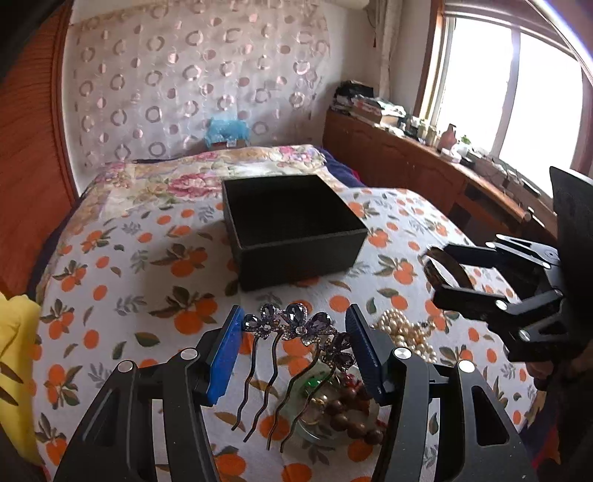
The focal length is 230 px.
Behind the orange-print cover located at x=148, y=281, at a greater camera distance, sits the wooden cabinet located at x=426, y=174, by 1.037 metres.
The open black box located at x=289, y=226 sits 0.291 metres from the camera.
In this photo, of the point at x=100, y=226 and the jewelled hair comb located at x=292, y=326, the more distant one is the point at x=100, y=226.
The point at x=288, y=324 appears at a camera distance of 0.115 metres.
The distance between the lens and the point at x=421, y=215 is 0.387 metres.
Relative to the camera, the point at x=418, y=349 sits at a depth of 0.171 metres.
